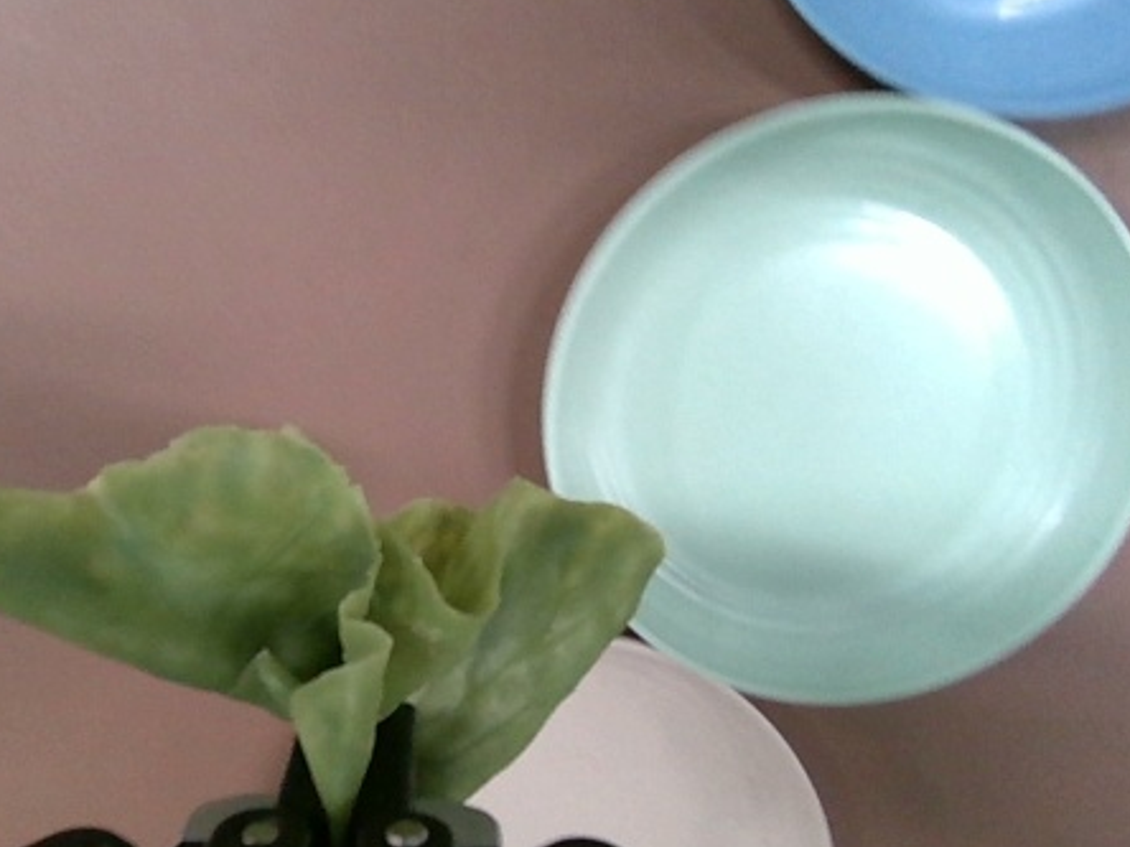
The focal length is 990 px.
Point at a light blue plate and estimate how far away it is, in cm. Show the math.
Position in the image: (856, 354)
Edge pixels: (709, 140), (1014, 649)
Size in pixels = √((1014 - 709)² + (649 - 140)²) = 593 px
True size ≈ 19.6 cm
Depth = focal length × true size / size in pixels = 990 × 19.6 / 593 = 32.7 cm
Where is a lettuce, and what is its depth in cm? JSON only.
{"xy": [222, 560], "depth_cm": 14.0}
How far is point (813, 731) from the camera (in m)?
0.359
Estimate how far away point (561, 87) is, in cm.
32.2
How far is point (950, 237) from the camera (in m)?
0.319
